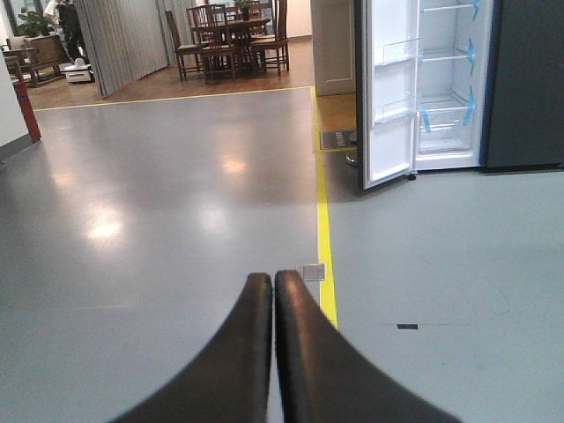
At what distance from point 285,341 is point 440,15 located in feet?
9.25

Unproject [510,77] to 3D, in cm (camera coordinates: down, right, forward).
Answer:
(-57.1, 116.5, 214.1)

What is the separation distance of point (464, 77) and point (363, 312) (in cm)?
163.3

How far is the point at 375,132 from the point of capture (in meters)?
2.13

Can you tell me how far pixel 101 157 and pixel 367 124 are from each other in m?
2.27

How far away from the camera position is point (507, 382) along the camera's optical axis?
1.15 metres

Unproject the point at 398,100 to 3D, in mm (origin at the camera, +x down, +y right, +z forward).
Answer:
(-462, 624, 2149)

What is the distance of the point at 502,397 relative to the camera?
111.1cm

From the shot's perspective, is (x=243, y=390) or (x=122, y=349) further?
(x=122, y=349)

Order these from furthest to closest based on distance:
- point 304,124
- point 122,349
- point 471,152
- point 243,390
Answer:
point 304,124 → point 471,152 → point 122,349 → point 243,390

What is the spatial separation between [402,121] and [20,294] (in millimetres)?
1903

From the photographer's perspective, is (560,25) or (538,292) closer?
(538,292)

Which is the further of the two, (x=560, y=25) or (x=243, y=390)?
(x=560, y=25)

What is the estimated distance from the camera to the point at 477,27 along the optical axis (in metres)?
2.24

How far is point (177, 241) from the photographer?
205.8 centimetres

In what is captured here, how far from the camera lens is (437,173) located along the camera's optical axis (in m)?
2.43

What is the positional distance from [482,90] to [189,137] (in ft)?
7.59

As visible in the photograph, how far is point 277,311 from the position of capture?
3.85 inches

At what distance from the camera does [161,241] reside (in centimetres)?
207.5

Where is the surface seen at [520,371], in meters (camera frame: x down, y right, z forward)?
(0.477, 0.666, 1.177)

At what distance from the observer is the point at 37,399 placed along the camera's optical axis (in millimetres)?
1277

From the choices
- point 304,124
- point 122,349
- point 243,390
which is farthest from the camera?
point 304,124

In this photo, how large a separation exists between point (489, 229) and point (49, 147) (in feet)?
11.71
